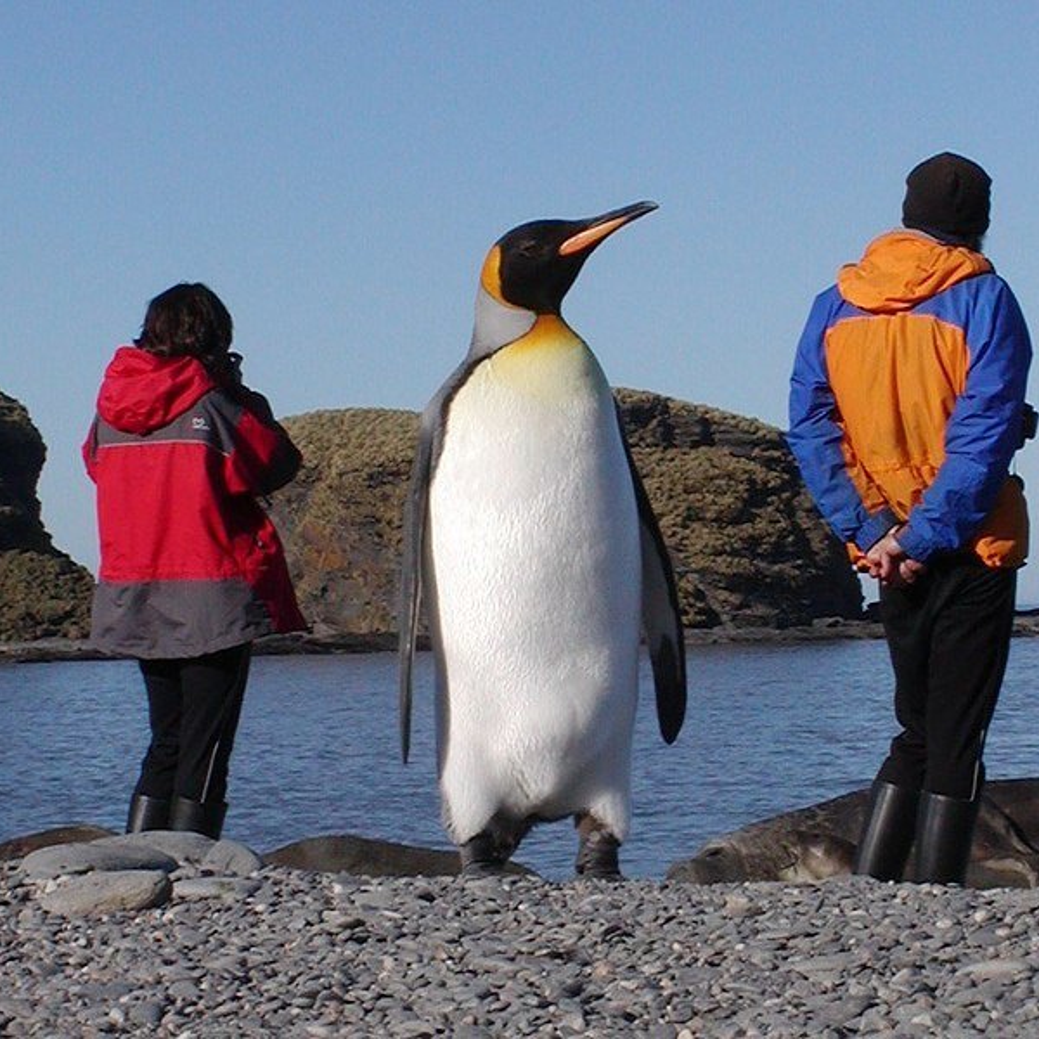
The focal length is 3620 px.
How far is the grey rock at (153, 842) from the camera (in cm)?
843.1
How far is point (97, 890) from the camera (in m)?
7.42
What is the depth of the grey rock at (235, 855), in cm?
818.7
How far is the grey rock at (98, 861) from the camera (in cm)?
796.4
